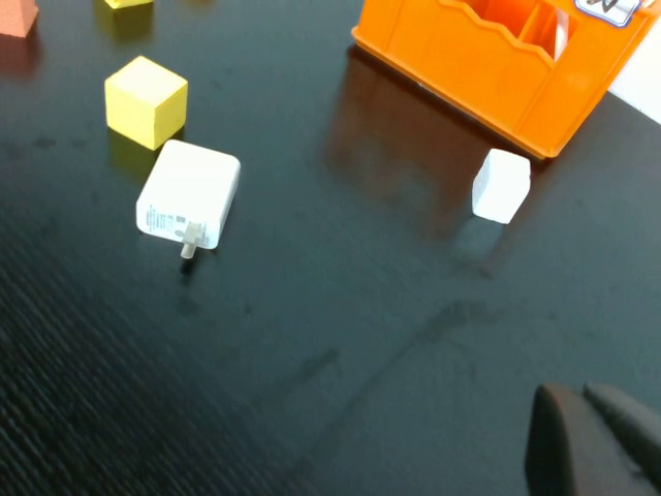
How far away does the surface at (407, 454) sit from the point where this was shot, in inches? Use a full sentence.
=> The distance from the camera to the surface at (407, 454) is 11.7 in.
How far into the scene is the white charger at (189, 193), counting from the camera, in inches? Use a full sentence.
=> The white charger at (189, 193) has a depth from the camera of 13.4 in.
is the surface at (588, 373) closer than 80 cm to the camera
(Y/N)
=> Y.
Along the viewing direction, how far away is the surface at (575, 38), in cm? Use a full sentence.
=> In this image, the depth of the surface at (575, 38) is roughly 41.4 cm.
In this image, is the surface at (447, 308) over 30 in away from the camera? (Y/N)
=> N.
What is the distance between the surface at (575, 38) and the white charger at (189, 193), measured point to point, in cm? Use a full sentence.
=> The distance of the surface at (575, 38) from the white charger at (189, 193) is about 27.1 cm.
